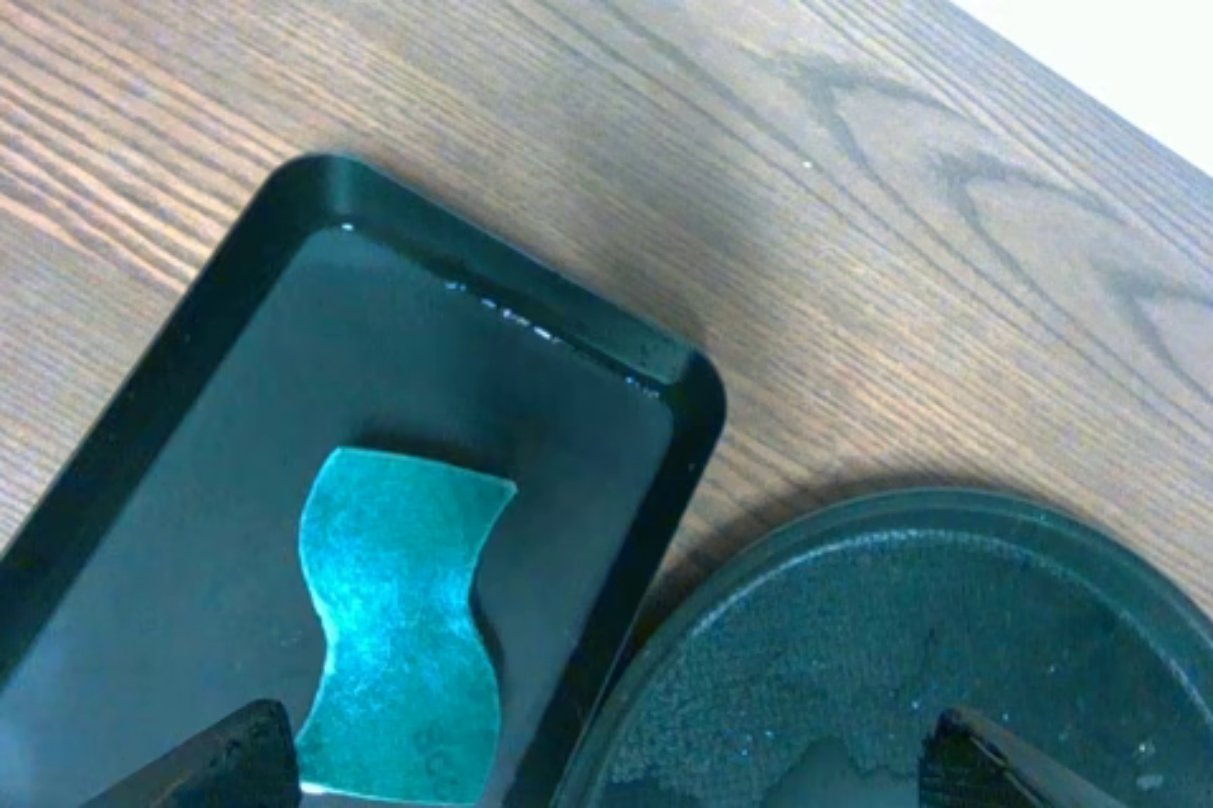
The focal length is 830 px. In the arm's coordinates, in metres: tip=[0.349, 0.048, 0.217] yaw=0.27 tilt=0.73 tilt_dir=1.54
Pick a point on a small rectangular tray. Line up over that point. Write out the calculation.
Small rectangular tray: pixel (370, 330)
Where the gripper would land: (457, 686)
Offset right in the picture ≈ -0.038 m
Offset up in the picture ≈ 0.135 m
Picture right, in the arm's axes = (cos(yaw), sin(yaw)) = (cos(0.27), sin(0.27)) = (0.964, 0.267)
Picture up, in the arm's axes = (-sin(yaw), cos(yaw)) = (-0.267, 0.964)
Move = offset right × picture right + offset up × picture up = -0.038 × (0.964, 0.267) + 0.135 × (-0.267, 0.964) = (-0.073, 0.120) m
Target = tip + move = (0.349, 0.048) + (-0.073, 0.120) = (0.276, 0.168) m
Length of the move = √((-0.073)² + 0.120²) = 0.140 m
Lined up already (within 0.02 m)? 0.140 ≥ 0.02, so no
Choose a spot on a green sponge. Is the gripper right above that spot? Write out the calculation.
Green sponge: pixel (398, 515)
Where the gripper would land: (457, 686)
Offset right in the picture ≈ -0.023 m
Offset up in the picture ≈ 0.057 m
Picture right, in the arm's axes = (cos(yaw), sin(yaw)) = (cos(0.27), sin(0.27)) = (0.964, 0.267)
Picture up, in the arm's axes = (-sin(yaw), cos(yaw)) = (-0.267, 0.964)
Move = offset right × picture right + offset up × picture up = -0.023 × (0.964, 0.267) + 0.057 × (-0.267, 0.964) = (-0.037, 0.049) m
Target = tip + move = (0.349, 0.048) + (-0.037, 0.049) = (0.312, 0.097) m
Length of the move = √((-0.037)² + 0.049²) = 0.061 m
Lined up (within 0.02 m)? 0.061 ≥ 0.02, so no
